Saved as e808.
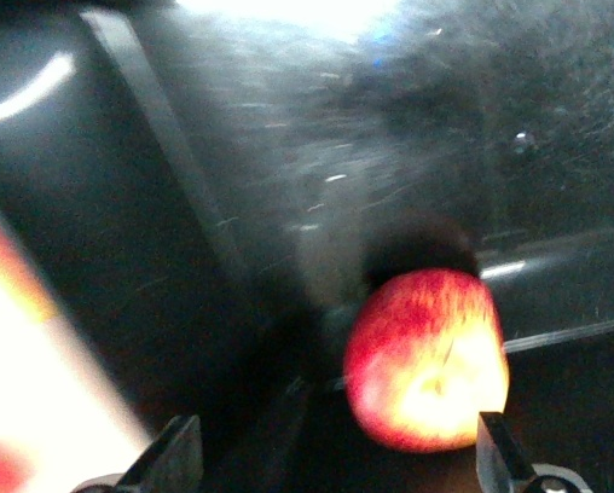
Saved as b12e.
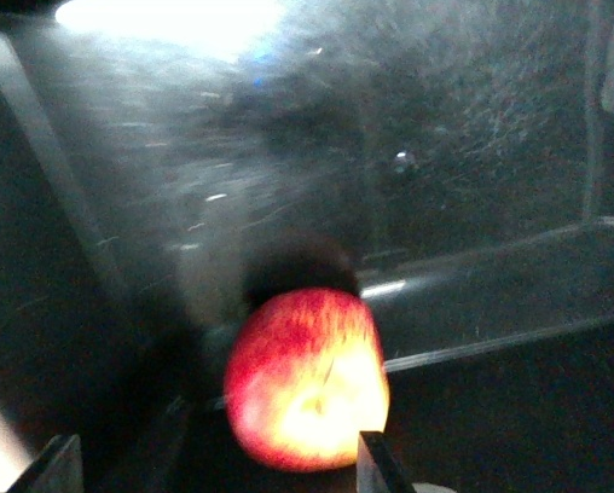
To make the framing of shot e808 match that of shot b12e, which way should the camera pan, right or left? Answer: right
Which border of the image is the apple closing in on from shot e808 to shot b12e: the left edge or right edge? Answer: left edge
